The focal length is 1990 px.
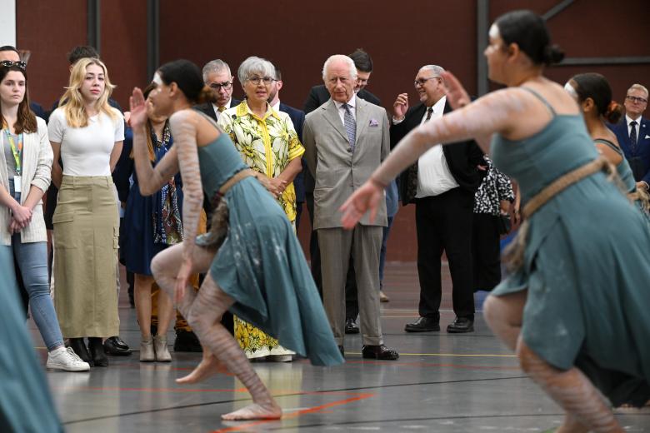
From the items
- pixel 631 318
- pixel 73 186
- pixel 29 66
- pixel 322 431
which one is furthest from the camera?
pixel 29 66

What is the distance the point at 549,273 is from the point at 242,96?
1884cm

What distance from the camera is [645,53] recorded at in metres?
23.4

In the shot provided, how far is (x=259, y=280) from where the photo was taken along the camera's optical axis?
7.98 metres

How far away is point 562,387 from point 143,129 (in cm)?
296

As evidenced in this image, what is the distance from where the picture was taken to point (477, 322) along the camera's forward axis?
14446 millimetres

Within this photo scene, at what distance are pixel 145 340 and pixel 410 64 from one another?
13.6 m

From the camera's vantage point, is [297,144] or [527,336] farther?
[297,144]

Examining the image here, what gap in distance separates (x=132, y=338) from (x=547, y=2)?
12208mm

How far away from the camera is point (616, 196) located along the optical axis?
5.81 meters

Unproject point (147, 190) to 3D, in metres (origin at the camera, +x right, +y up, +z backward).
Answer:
(-0.74, 0.11, -8.34)

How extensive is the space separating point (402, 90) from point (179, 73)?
16090mm

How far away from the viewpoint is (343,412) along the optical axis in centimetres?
820

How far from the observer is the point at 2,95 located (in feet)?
33.6

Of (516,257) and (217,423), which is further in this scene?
(217,423)

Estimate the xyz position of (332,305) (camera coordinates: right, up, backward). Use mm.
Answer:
(45, -500, -11247)

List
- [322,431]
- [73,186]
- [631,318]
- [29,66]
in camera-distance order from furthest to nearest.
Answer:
[29,66], [73,186], [322,431], [631,318]

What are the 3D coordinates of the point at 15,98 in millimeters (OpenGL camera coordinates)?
(-1589, 605, -10241)

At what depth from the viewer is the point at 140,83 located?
80.2ft

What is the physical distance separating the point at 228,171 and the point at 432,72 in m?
5.03

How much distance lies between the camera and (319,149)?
11341 millimetres

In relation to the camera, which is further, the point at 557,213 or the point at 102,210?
the point at 102,210

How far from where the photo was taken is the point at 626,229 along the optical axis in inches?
223
